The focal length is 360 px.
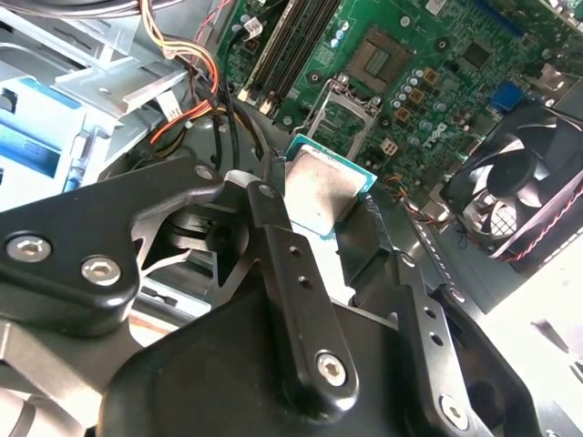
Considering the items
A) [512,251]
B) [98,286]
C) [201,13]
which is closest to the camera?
[98,286]

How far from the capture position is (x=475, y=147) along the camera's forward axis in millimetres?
329

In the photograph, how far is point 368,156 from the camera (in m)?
0.337

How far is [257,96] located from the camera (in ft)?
0.969

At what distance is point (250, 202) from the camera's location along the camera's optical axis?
0.344 ft

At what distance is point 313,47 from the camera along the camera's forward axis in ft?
0.952

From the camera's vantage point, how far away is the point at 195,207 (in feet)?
0.335

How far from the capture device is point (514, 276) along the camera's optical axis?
224mm

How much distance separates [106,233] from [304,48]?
0.866ft

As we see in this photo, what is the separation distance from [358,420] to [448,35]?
1.022ft

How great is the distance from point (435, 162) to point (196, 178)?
11.61 inches

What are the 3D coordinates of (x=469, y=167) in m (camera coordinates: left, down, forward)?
(-0.144, -0.040, 0.288)

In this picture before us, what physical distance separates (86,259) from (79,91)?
0.492ft

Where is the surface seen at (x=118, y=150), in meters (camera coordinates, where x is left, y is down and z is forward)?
(0.116, -0.044, 0.241)

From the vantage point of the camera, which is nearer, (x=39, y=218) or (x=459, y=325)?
(x=39, y=218)

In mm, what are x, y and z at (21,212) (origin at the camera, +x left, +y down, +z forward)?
(51, -1, 67)

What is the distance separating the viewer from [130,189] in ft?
0.283

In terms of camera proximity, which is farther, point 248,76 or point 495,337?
point 248,76

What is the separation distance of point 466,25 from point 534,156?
127mm

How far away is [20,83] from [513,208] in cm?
28.5

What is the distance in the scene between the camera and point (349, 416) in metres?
0.064

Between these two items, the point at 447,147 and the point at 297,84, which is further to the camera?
the point at 447,147

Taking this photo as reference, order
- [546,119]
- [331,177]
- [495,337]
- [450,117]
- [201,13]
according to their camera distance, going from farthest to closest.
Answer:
[450,117] → [201,13] → [546,119] → [331,177] → [495,337]
